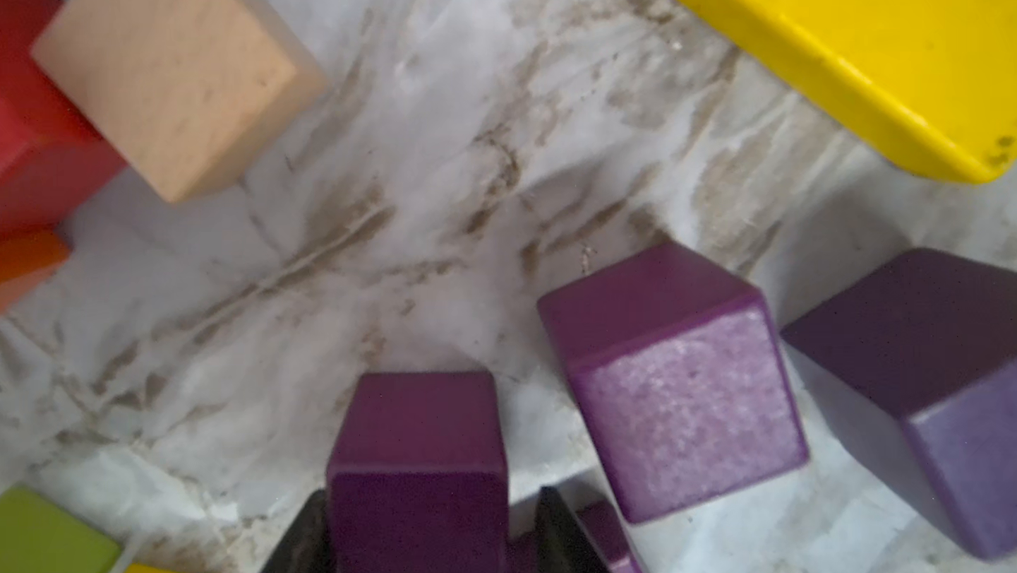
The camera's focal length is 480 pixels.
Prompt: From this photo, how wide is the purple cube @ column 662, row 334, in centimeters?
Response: 3.1 cm

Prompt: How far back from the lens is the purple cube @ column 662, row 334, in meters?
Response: 0.072 m

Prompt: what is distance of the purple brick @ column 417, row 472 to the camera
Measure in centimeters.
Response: 7.3 cm

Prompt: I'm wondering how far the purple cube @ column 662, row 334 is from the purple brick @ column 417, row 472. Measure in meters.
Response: 0.042 m

